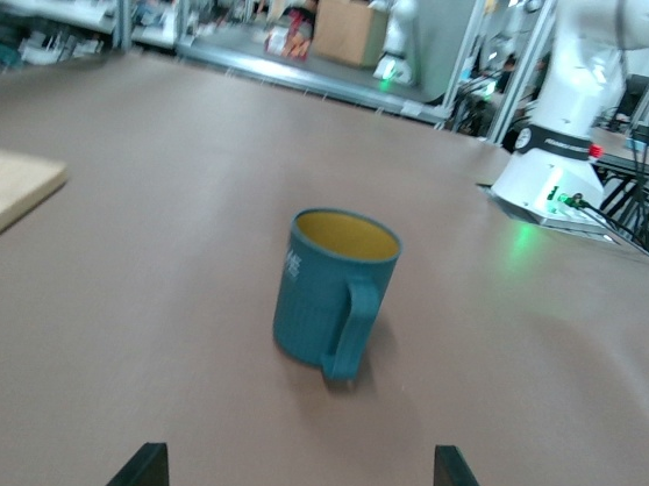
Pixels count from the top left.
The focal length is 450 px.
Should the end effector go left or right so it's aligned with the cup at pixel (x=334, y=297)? right
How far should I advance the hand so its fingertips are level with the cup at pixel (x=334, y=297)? 13.9 cm
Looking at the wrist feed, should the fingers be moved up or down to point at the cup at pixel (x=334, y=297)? up
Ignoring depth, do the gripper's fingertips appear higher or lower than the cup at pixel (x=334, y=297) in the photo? lower
